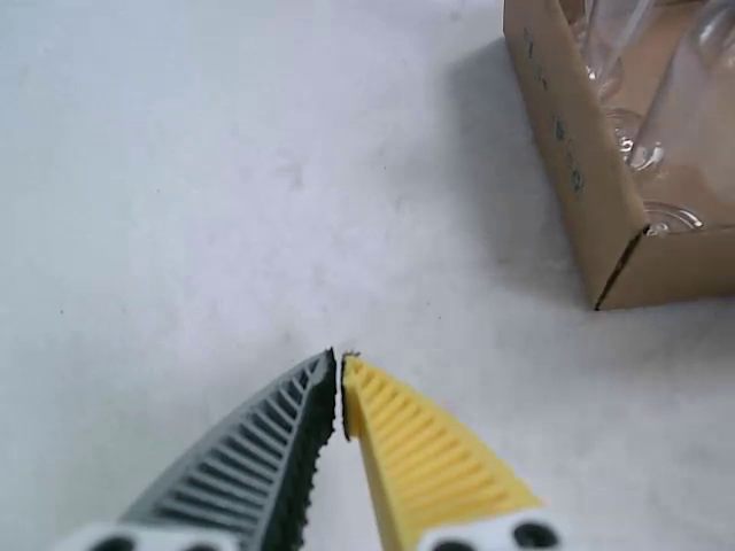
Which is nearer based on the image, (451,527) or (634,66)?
(451,527)

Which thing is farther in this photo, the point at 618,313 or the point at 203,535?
the point at 618,313

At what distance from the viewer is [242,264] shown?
0.232 meters

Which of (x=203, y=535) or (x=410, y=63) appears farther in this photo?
(x=410, y=63)

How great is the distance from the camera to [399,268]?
8.52 inches

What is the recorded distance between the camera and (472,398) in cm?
18.4

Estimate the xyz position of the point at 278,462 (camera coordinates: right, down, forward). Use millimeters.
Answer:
(-17, 34, 96)

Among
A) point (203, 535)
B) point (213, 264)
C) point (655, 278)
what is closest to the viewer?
point (203, 535)

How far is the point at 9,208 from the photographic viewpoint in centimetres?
27.7

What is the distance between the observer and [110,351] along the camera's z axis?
22.2 cm

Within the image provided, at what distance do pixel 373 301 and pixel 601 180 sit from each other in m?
0.094

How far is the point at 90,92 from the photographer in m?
0.313

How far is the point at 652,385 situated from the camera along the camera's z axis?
176 millimetres

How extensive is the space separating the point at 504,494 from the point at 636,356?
0.115 m

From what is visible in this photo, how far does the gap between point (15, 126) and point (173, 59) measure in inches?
4.03

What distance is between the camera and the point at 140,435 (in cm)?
20.1

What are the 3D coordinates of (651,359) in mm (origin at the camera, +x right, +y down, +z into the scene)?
(98, 29, 180)

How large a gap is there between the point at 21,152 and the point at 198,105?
0.351 feet

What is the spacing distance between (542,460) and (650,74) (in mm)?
184

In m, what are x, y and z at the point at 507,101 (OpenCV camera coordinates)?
(0.067, -0.085, 0.252)

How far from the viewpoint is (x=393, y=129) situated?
25.6 cm

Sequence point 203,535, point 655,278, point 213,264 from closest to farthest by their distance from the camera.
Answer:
point 203,535, point 655,278, point 213,264

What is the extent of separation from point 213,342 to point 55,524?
8.5 centimetres
